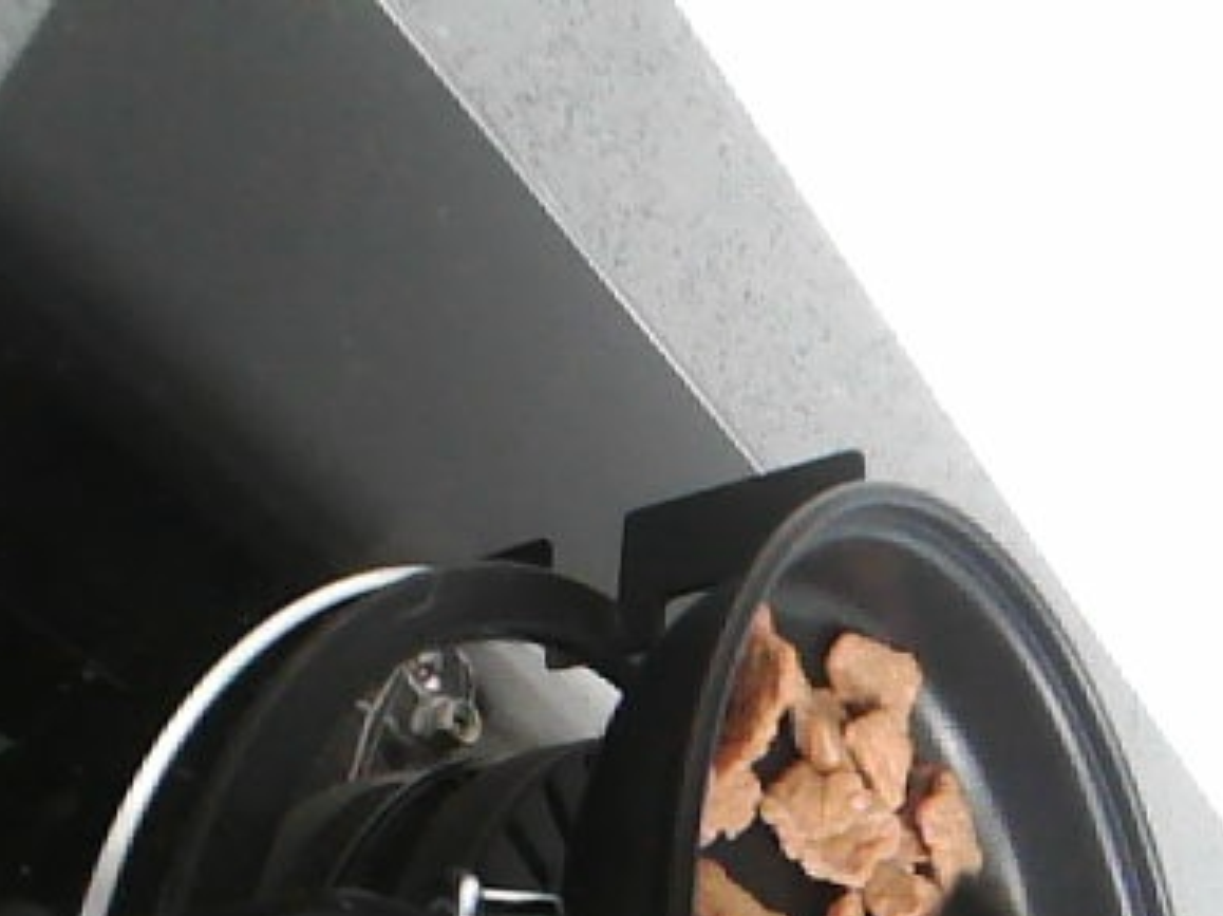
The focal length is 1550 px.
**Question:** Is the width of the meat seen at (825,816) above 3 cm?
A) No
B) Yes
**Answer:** A

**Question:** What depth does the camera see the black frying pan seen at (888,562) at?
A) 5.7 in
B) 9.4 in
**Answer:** B

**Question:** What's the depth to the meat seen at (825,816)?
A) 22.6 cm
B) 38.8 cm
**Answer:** A

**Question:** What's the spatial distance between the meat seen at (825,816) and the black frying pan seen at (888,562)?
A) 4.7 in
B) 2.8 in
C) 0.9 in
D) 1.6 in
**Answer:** D

